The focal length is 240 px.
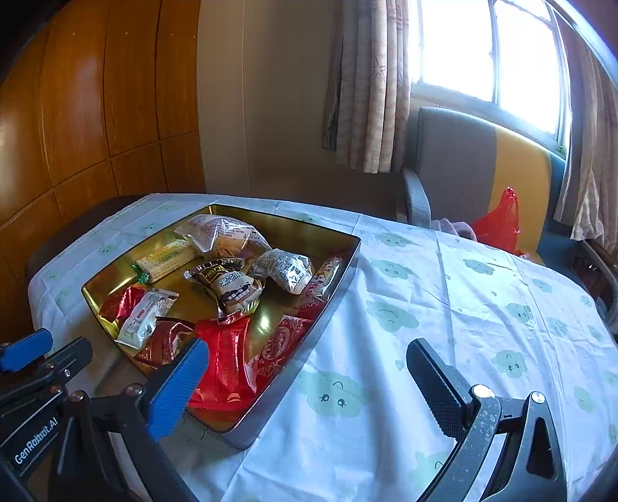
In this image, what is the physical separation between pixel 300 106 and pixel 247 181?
2.144ft

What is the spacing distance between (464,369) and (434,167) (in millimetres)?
957

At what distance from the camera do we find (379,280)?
32.1 cm

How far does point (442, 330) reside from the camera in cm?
24.7

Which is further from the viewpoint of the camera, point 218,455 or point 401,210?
point 401,210

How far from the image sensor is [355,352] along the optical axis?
0.739 feet

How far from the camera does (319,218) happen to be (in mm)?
456

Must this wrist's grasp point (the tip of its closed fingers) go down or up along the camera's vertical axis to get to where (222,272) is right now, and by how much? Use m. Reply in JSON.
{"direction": "up", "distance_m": 0.032}

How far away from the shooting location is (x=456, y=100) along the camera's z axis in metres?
0.847

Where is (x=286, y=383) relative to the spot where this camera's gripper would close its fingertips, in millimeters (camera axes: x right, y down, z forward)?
(-18, 55, 44)

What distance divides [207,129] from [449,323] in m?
1.827

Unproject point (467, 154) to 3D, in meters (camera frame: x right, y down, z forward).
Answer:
(0.715, -0.513, 0.789)

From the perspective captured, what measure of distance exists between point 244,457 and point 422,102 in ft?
4.558

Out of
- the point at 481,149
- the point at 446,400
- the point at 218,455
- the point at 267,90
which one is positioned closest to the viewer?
the point at 446,400

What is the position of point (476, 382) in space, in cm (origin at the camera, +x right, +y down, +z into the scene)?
(18.1, 12.2, 18.3)

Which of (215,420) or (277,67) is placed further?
(277,67)

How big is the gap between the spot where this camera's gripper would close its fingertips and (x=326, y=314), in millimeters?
101

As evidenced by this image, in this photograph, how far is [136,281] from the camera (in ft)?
0.932

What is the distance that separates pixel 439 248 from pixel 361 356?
287 mm

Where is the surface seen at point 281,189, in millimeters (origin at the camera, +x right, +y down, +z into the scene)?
(-176, -529, 1506)

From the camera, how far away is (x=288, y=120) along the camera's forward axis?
1.220 m

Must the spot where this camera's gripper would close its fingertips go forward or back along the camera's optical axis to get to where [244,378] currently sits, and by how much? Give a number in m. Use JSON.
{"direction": "forward", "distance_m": 0.044}

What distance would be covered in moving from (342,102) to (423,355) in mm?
1151

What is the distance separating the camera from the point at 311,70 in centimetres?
98.7

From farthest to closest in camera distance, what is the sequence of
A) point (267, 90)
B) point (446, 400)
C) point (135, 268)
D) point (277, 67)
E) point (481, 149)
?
1. point (267, 90)
2. point (277, 67)
3. point (481, 149)
4. point (135, 268)
5. point (446, 400)

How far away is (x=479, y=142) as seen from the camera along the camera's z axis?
0.745m

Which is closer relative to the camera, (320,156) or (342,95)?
(342,95)
